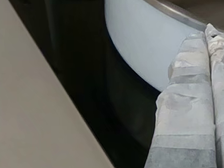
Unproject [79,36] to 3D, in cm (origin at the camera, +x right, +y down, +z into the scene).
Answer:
(-3.4, -5.3, 37.1)

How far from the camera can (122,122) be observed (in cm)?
29.7

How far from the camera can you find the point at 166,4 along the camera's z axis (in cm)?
24.1

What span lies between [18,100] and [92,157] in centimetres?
9.0

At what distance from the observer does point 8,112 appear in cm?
31.0

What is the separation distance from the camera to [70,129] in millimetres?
295

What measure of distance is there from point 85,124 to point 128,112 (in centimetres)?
3.9

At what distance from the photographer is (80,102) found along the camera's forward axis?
0.313 metres

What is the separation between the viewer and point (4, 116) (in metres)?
0.307

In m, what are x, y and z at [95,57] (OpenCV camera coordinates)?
(-0.015, -0.028, 0.350)

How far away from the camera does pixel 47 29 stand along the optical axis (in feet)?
1.246

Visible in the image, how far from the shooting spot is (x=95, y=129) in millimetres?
294

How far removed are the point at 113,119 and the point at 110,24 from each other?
0.100 meters

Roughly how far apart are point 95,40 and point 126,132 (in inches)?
4.71

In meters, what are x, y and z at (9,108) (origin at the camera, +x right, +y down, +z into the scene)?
(-0.086, 0.020, 0.313)

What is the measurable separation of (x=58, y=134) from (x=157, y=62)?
0.102m

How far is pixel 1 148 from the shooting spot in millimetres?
287
